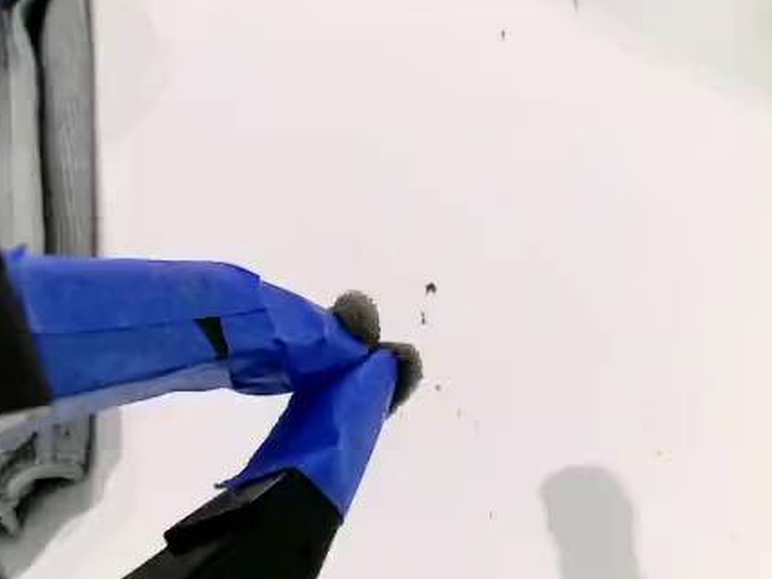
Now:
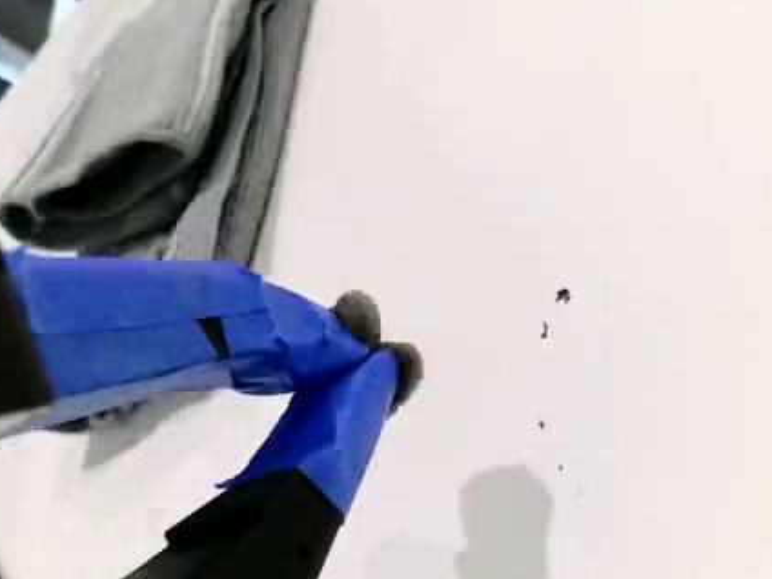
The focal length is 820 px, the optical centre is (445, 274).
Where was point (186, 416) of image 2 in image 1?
[134, 453]
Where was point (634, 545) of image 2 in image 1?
[522, 439]
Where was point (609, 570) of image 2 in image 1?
[509, 462]
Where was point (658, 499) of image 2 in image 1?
[530, 403]
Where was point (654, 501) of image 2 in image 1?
[528, 405]
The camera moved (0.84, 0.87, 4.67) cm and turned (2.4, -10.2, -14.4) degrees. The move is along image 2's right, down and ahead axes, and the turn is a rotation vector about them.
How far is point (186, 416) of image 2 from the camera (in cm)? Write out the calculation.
Same point in image 1: (134, 453)
Lens distortion: small
Without the rotation = (134, 453) rotated by (-2.4, 10.2, 14.4) degrees = (252, 417)
Shift in x = 252 - 186 = 66 px
Pixels from centre = 252 - 445 = -193 px
Depth = (focal length * move right - pixels from centre * move ahead) / shift = (820 * 0.84 - (-193) * 4.67) / 66 = (688.8 - (-901.31)) / 66 = 1590.11 / 66 = 24.1 cm
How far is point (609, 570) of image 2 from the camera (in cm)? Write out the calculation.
Same point in image 1: (509, 462)
Lens distortion: small
Without the rotation = (509, 462) rotated by (-2.4, 10.2, 14.4) degrees = (604, 533)
Shift in y = 533 - 570 = -37 px
Pixels from centre = 533 - 274 = 259 px
Depth = (focal length * move down - pixels from centre * move ahead) / shift = (820 * 0.87 - 259 * 4.67) / (-37) = (713.4 - 1209.53) / (-37) = -496.13 / (-37) = 13.4 cm
